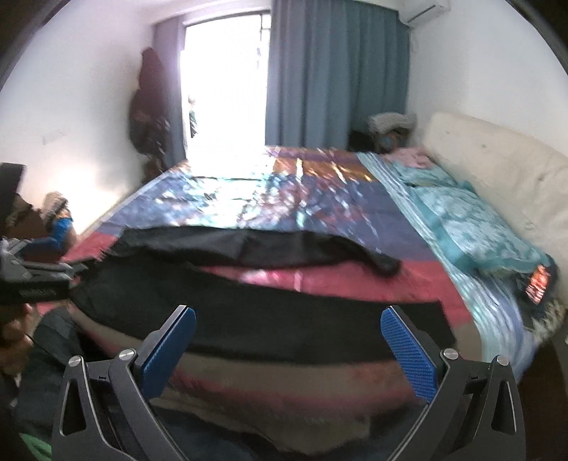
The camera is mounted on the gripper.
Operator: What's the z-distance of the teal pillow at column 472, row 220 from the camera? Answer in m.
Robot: 0.554 m.
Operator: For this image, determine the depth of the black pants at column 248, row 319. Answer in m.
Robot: 0.372 m.
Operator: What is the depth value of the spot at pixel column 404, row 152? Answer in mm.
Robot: 1374 mm.
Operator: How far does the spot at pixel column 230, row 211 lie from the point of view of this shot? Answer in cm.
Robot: 74.5 cm.
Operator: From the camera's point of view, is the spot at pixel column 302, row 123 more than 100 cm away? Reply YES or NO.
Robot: YES.
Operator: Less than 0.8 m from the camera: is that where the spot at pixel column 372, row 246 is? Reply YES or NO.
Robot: YES.
